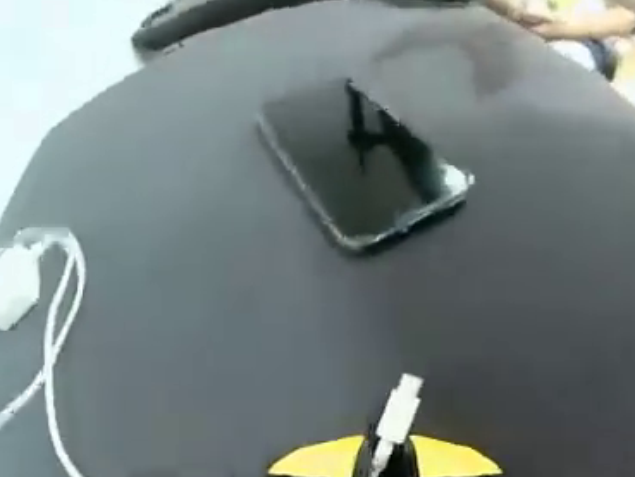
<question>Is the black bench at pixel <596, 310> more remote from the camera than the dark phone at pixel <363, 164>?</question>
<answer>no</answer>
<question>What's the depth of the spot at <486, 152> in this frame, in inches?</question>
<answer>Estimated at 7.9 inches.</answer>
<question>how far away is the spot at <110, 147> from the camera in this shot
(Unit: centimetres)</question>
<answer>Roughly 33.4 centimetres from the viewpoint.</answer>
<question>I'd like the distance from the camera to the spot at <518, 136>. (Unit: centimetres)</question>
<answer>Depth: 20.5 centimetres.</answer>
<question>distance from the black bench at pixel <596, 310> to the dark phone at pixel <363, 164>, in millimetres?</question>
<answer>Straight line: 143 millimetres.</answer>
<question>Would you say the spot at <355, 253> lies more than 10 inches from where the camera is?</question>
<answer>no</answer>
